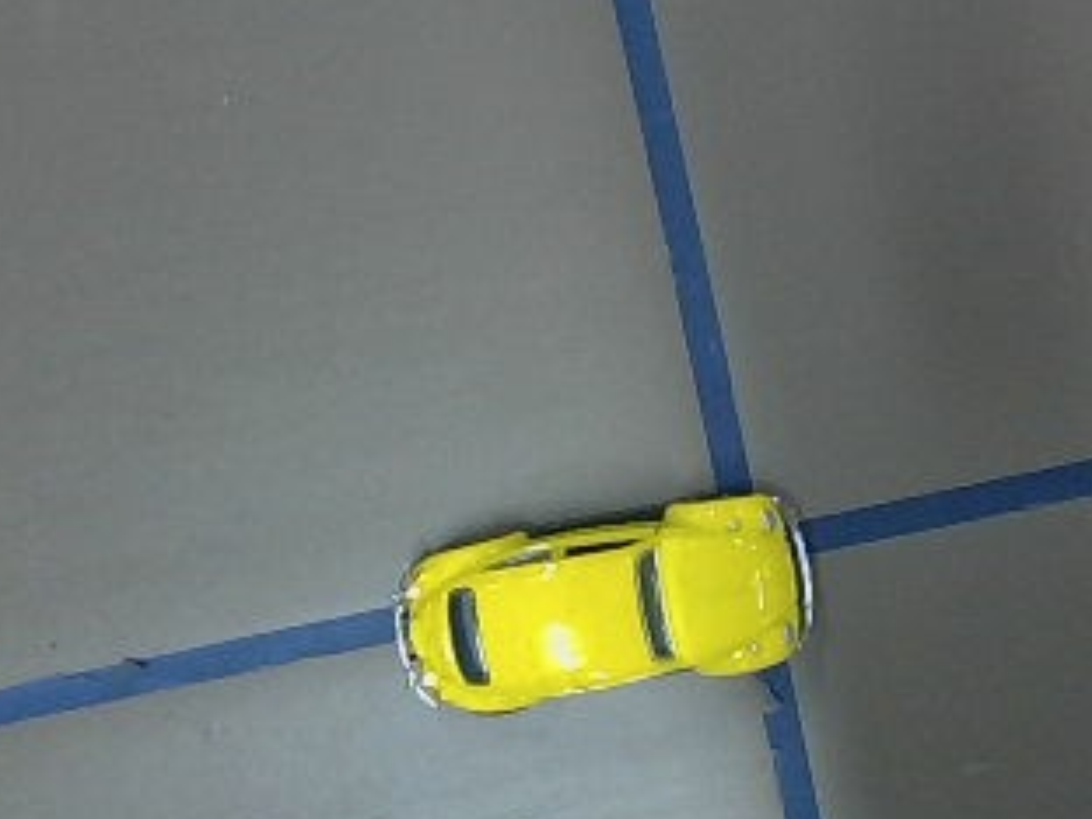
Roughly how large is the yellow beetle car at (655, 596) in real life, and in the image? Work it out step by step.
True span ≈ 11.3 cm
Edge pixels: (396, 638), (811, 572)
Apparent span = √((811 - 396)² + (638 - 572)²) = 420 px
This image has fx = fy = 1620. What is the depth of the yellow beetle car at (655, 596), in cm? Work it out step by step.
Depth = focal length × true span / apparent span = 1620 × 11.3 / 420 = 43.6 cm
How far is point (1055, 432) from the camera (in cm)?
44.6
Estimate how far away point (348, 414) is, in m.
0.448
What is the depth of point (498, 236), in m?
0.444
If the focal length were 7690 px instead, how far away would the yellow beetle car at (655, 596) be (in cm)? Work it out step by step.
Depth = focal length × true span / apparent span = 7690 × 11.3 / 420 = 206.9 cm
